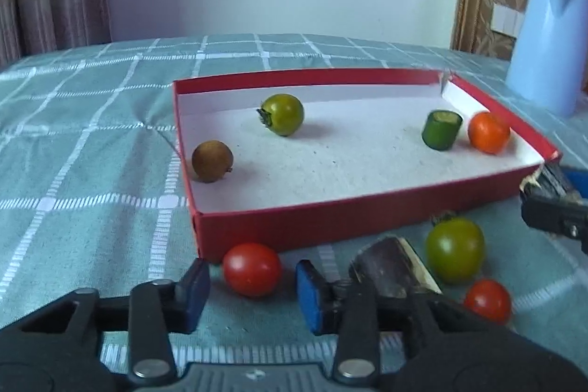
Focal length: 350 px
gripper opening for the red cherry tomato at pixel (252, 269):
27 millimetres
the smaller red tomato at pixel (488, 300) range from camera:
129 millimetres
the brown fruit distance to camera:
220 millimetres
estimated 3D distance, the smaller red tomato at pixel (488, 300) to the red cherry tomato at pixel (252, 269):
112 millimetres
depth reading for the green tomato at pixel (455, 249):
153 millimetres
